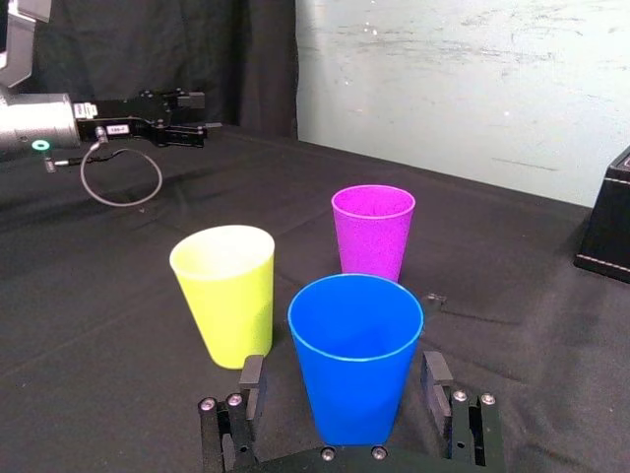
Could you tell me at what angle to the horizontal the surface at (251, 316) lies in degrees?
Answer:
Approximately 83°.
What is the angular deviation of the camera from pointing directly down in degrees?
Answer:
Approximately 61°.
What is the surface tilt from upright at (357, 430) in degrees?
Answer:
Approximately 9°.
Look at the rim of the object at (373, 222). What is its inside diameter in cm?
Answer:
Approximately 6.2 cm.
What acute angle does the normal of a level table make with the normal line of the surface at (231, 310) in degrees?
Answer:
Approximately 82°.
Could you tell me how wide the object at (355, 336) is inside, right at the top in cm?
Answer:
Approximately 6.2 cm.
